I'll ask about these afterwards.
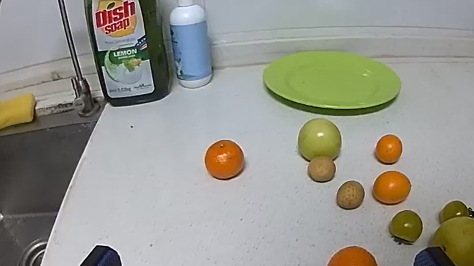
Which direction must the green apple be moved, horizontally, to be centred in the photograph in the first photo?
left
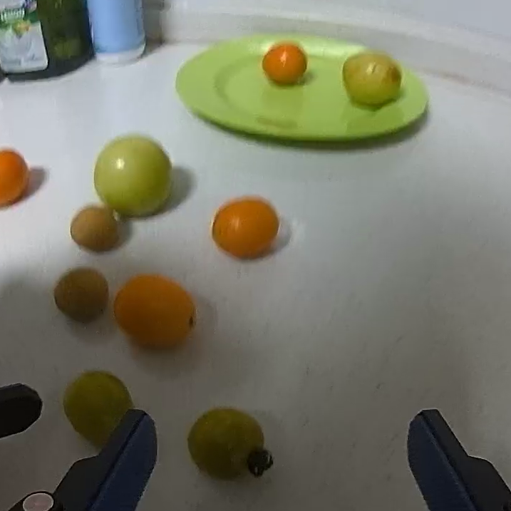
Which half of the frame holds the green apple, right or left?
left
